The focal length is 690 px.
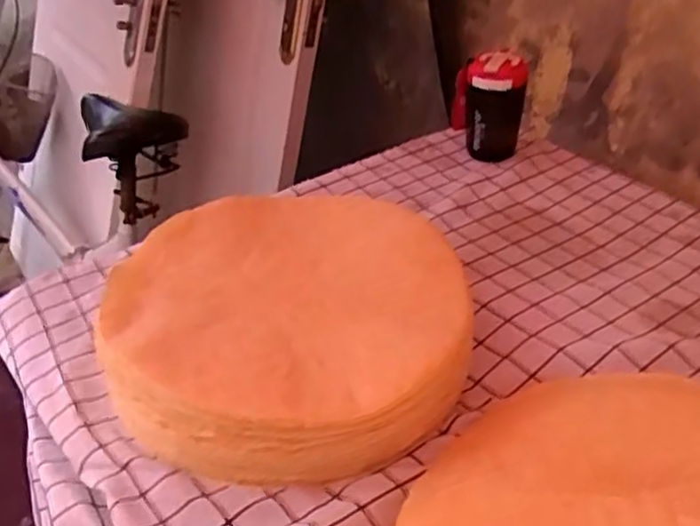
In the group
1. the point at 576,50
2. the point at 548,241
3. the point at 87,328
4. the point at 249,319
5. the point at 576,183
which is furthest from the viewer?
the point at 576,50

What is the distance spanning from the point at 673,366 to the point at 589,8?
0.649 m

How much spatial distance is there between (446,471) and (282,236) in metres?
0.324

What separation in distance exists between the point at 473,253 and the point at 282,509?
0.404 m

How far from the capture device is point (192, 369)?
0.579m

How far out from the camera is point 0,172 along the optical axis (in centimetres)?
165.9

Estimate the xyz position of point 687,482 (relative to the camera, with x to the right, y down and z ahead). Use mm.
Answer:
(252, 164, 512)

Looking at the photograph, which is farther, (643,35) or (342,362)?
(643,35)

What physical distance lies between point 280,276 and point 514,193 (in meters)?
0.402

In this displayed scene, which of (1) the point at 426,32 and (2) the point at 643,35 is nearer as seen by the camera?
(2) the point at 643,35

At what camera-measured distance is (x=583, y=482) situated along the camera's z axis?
0.509 metres

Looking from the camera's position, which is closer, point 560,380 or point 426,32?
point 560,380

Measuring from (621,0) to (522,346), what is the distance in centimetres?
61.8

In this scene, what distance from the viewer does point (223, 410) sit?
55.1 centimetres

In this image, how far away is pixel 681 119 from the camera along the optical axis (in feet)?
3.360

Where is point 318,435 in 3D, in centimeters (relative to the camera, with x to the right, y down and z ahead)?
(-2.6, 14.0, 55.7)

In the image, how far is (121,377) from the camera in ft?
1.945

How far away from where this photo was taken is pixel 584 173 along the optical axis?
39.19 inches

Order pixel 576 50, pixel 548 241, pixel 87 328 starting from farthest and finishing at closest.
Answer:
pixel 576 50, pixel 548 241, pixel 87 328

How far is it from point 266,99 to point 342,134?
11.88 inches

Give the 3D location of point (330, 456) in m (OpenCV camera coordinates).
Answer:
(-0.017, 0.161, 0.572)

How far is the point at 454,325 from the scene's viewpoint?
0.635 metres

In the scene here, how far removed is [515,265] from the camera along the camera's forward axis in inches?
32.35
